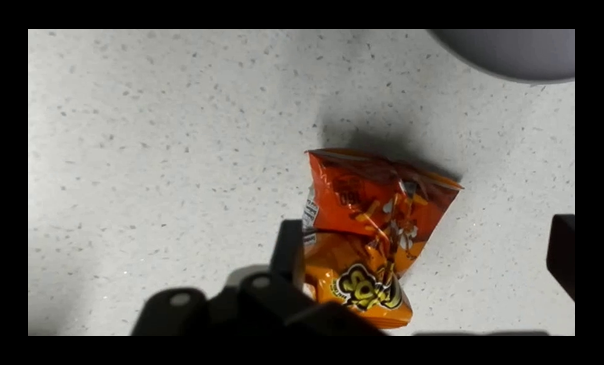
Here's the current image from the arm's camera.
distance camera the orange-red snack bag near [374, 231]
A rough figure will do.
Roughly 10 in.

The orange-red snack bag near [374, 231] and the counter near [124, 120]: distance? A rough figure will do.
Roughly 6 in.

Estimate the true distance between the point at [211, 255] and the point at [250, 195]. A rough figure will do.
Roughly 2 in.

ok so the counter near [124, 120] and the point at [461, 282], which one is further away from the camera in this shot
The point at [461, 282].

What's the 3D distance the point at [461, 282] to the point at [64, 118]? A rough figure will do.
Roughly 12 in.

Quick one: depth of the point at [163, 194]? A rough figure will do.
Roughly 11 in.

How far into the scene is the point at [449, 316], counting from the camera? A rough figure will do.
Roughly 15 in.

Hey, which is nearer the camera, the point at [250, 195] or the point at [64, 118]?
The point at [64, 118].

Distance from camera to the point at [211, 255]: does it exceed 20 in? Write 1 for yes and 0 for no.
0

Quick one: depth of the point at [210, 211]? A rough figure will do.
Roughly 11 in.

